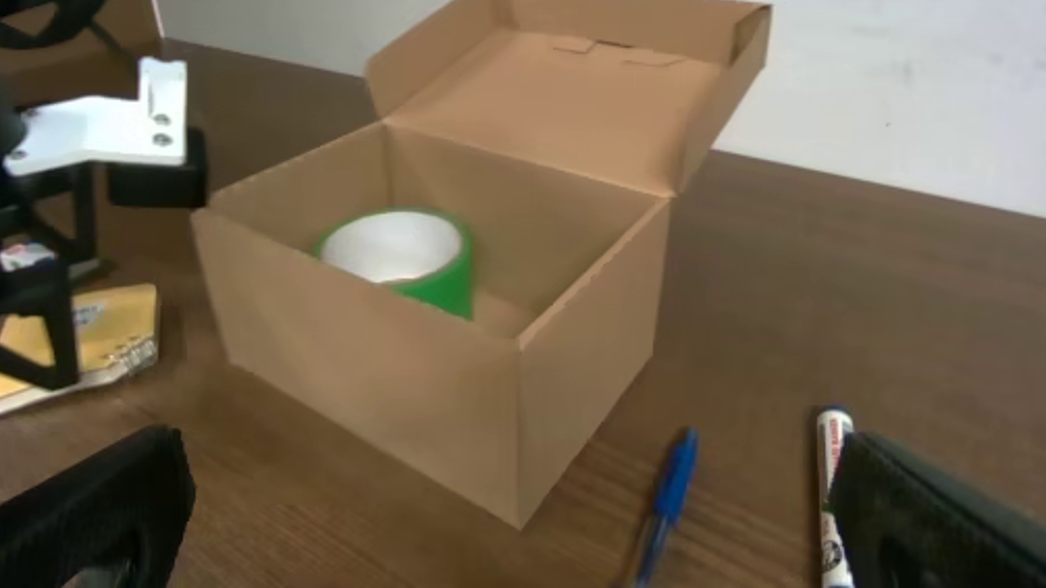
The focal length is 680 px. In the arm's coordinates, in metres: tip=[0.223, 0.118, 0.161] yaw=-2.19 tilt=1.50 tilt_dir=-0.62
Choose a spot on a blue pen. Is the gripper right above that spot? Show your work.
Blue pen: pixel (670, 497)
Spot straight below the gripper: below the picture
Offset right in the picture ≈ 0.066 m
Offset up in the picture ≈ 0.129 m
Picture right, in the arm's axes = (cos(yaw), sin(yaw)) = (cos(-2.19), sin(-2.19)) = (-0.580, -0.814)
Picture up, in the arm's axes = (-sin(yaw), cos(yaw)) = (0.814, -0.580)
Move = offset right × picture right + offset up × picture up = 0.066 × (-0.580, -0.814) + 0.129 × (0.814, -0.580) = (0.067, -0.129) m
Target = tip + move = (0.223, 0.118) + (0.067, -0.129) = (0.290, -0.011) m
Length of the move = √(0.067² + (-0.129)²) = 0.145 m
Lined up (within 0.02 m)? 0.145 ≥ 0.02, so no
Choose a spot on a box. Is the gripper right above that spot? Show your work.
Box: pixel (558, 90)
Spot straight below the gripper: below the picture
Offset right in the picture ≈ 0.025 m
Offset up in the picture ≈ 0.333 m
Picture right, in the arm's axes = (cos(yaw), sin(yaw)) = (cos(-2.19), sin(-2.19)) = (-0.580, -0.814)
Picture up, in the arm's axes = (-sin(yaw), cos(yaw)) = (0.814, -0.580)
Move = offset right × picture right + offset up × picture up = 0.025 × (-0.580, -0.814) + 0.333 × (0.814, -0.580) = (0.257, -0.213) m
Target = tip + move = (0.223, 0.118) + (0.257, -0.213) = (0.480, -0.095) m
Length of the move = √(0.257² + (-0.213)²) = 0.334 m
Lined up (within 0.02 m)? 0.334 ≥ 0.02, so no
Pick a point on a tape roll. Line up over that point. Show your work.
Tape roll: pixel (402, 246)
Spot straight below the gripper: below the picture
Offset right in the picture ≈ -0.064 m
Offset up in the picture ≈ 0.253 m
Picture right, in the arm's axes = (cos(yaw), sin(yaw)) = (cos(-2.19), sin(-2.19)) = (-0.580, -0.814)
Picture up, in the arm's axes = (-sin(yaw), cos(yaw)) = (0.814, -0.580)
Move = offset right × picture right + offset up × picture up = -0.064 × (-0.580, -0.814) + 0.253 × (0.814, -0.580) = (0.243, -0.095) m
Target = tip + move = (0.223, 0.118) + (0.243, -0.095) = (0.466, 0.023) m
Length of the move = √(0.243² + (-0.095)²) = 0.261 m
Lined up to begin with (within 0.02 m)? 0.261 ≥ 0.02, so no
